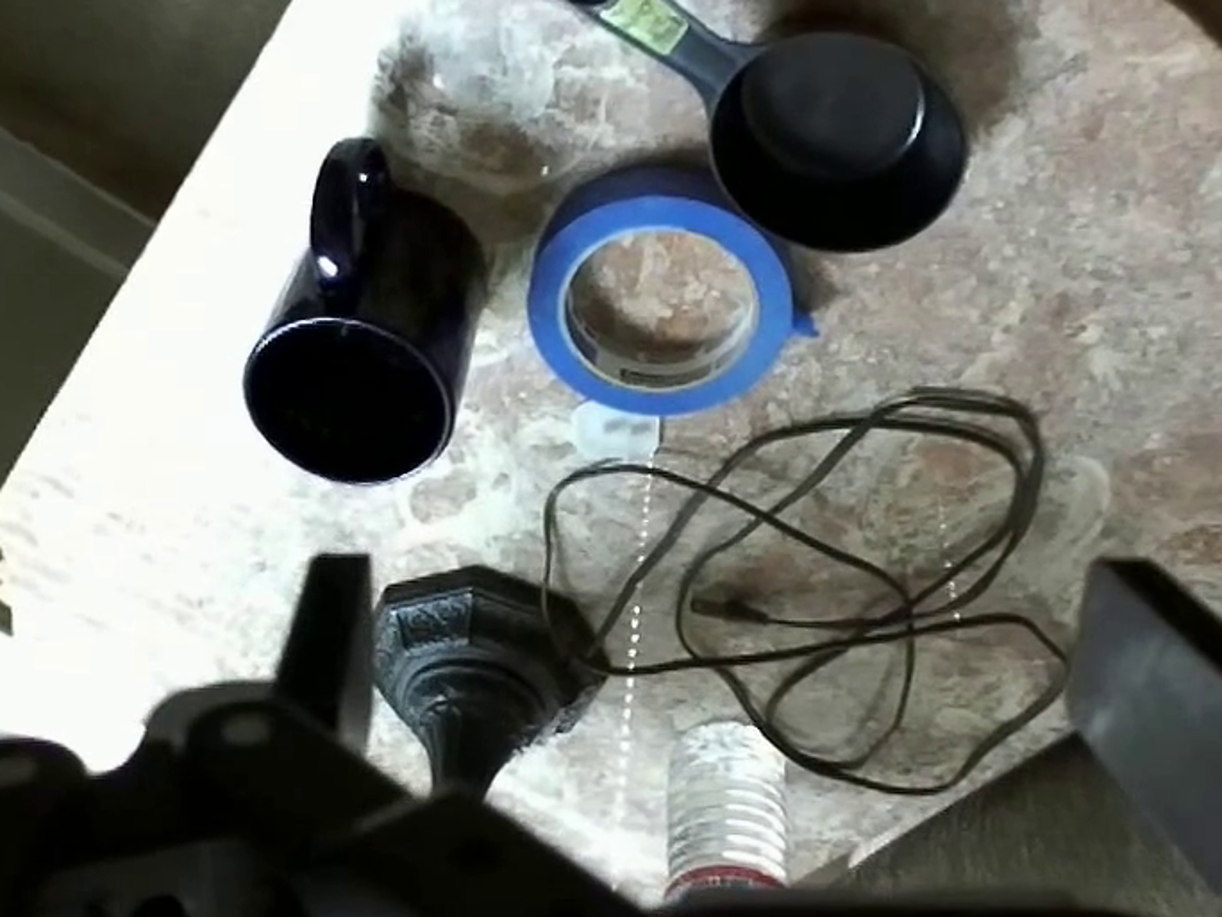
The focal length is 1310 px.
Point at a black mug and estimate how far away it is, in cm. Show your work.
Pixel: (426, 261)
Edges: (318, 477), (427, 195)
Span in the image = sqrt((427 - 318)^2 + (477 - 195)^2) = 302 px
Actual span: about 12.3 cm
Depth = focal length * actual span / span in the image = 1310 * 12.3 / 302 = 53.4 cm
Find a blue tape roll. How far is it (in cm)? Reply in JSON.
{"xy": [554, 308], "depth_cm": 53.8}
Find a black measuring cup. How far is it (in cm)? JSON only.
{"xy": [838, 147], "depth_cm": 49.7}
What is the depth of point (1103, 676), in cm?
15.4
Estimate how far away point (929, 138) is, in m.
0.476
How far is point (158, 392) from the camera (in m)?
0.638
